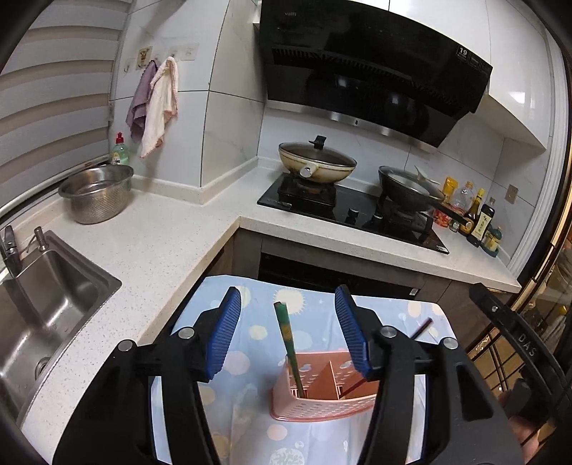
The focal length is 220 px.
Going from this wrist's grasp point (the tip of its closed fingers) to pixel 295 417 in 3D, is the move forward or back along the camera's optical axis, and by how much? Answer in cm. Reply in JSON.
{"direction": "forward", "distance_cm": 10.9}

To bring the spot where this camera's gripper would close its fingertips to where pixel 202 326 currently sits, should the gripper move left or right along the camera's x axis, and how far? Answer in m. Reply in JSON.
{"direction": "left", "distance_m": 0.035}

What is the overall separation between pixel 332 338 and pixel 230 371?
209 millimetres

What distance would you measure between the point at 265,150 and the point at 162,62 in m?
0.735

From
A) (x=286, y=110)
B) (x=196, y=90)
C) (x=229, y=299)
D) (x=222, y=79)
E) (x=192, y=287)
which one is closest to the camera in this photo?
(x=229, y=299)

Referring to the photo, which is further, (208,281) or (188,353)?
(208,281)

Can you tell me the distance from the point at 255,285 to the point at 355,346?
40.2 centimetres

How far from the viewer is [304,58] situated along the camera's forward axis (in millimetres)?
666

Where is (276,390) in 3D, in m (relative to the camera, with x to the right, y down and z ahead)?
(-0.015, 0.220, 0.248)

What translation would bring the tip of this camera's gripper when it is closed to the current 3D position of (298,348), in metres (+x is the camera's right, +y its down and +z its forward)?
(0.022, 0.182, 0.238)

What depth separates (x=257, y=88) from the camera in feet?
2.680

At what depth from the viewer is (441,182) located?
995 millimetres

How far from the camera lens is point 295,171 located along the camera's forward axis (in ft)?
2.581

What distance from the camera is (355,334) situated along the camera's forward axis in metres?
0.081

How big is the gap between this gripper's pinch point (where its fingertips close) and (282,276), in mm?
630

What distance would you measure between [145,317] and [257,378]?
211 millimetres

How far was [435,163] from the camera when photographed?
95.7cm

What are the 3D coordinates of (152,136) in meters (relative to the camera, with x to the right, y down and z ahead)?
(-0.387, -0.276, 0.505)

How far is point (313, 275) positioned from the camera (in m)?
0.723

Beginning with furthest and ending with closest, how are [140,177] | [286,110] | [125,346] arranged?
[286,110] > [140,177] > [125,346]

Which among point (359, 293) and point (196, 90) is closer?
point (196, 90)

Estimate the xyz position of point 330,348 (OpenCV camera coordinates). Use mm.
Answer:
(84, 224, 377)

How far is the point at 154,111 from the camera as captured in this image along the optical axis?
0.478 meters

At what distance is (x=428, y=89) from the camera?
1.884 feet

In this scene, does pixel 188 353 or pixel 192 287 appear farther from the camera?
pixel 192 287

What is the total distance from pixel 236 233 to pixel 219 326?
61.7cm

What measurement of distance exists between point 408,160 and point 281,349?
3.537 ft
